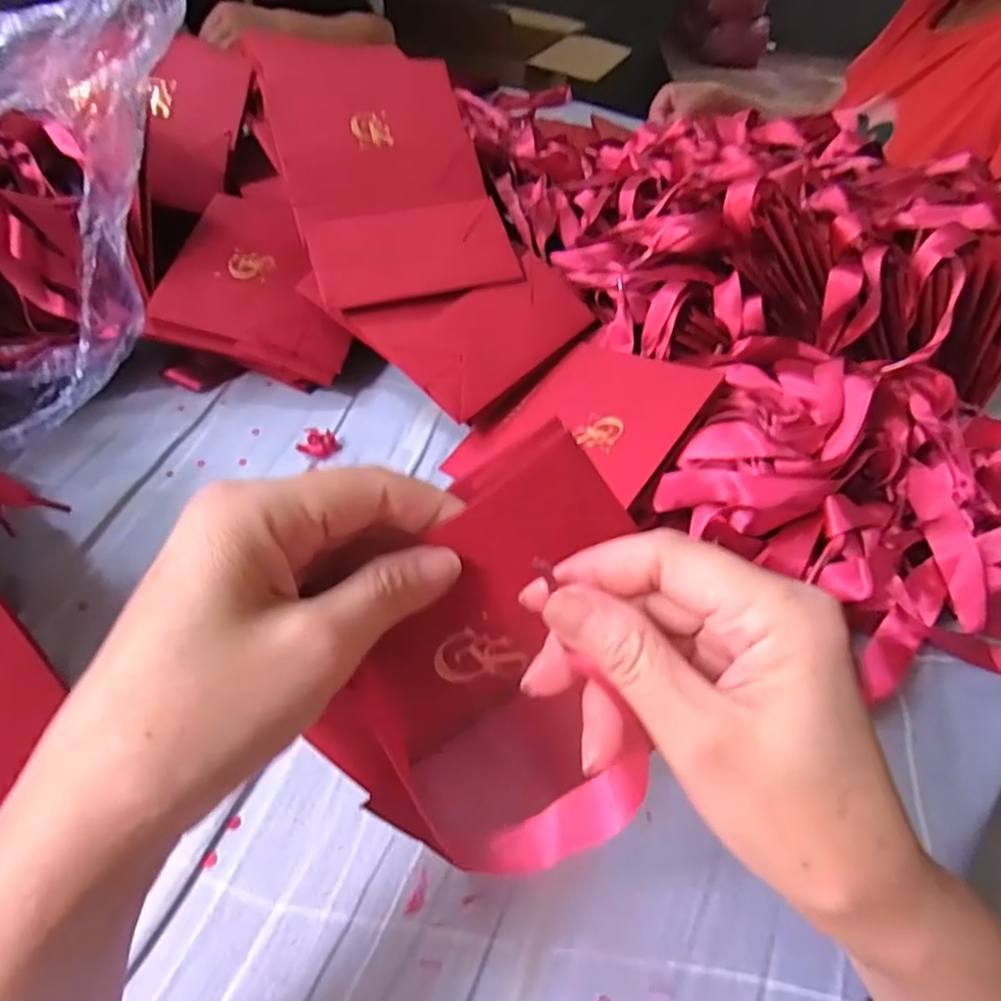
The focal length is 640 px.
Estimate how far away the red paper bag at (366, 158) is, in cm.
47.2
